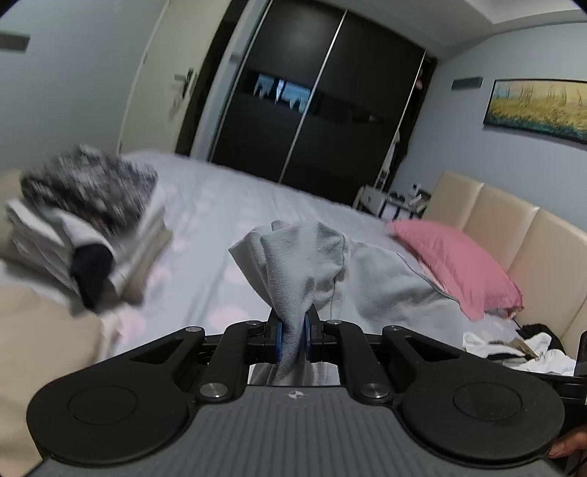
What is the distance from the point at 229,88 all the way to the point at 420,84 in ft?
6.347

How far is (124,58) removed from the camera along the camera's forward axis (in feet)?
5.020

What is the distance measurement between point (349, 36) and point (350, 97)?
65.4 centimetres

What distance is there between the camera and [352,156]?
2513 millimetres

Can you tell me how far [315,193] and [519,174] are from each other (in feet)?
6.021

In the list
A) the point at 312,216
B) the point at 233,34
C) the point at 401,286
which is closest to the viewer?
the point at 401,286

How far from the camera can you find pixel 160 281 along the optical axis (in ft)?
1.469

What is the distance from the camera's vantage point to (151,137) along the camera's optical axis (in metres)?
2.020

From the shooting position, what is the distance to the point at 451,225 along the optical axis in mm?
1573

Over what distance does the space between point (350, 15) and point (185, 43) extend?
1.577 m

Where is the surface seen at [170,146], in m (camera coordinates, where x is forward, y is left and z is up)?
(2.013, 1.047, 0.821)

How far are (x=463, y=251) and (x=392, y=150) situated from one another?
1797mm

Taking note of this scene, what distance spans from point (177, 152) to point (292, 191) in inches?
48.84

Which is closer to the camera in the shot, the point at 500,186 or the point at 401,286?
the point at 401,286

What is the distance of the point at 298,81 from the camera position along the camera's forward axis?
2.185 m

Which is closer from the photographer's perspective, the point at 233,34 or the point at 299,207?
the point at 299,207

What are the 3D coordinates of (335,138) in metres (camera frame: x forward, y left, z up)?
(2.432, -0.378, 1.008)

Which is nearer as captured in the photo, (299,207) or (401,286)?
(401,286)

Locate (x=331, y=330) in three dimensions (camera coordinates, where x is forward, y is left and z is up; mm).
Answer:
(104, -14, -34)

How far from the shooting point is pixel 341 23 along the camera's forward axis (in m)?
1.957

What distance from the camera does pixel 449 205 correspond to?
64.12 inches

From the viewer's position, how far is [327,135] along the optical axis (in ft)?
7.930

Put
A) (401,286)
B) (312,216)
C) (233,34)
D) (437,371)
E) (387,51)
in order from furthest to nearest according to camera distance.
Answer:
1. (387,51)
2. (233,34)
3. (312,216)
4. (401,286)
5. (437,371)
